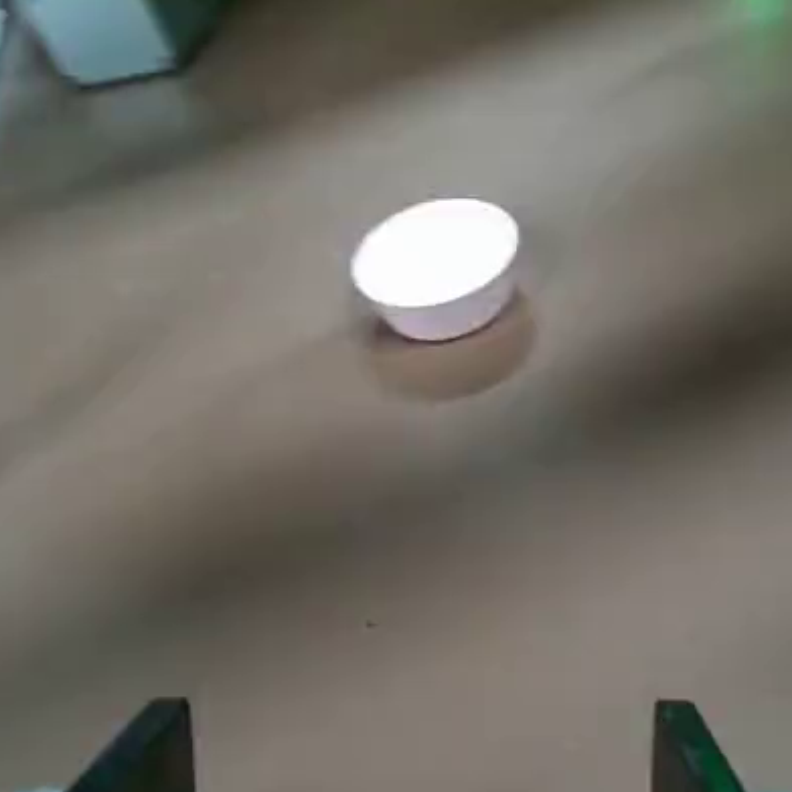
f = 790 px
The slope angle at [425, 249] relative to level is 17°.
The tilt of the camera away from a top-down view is 46°.
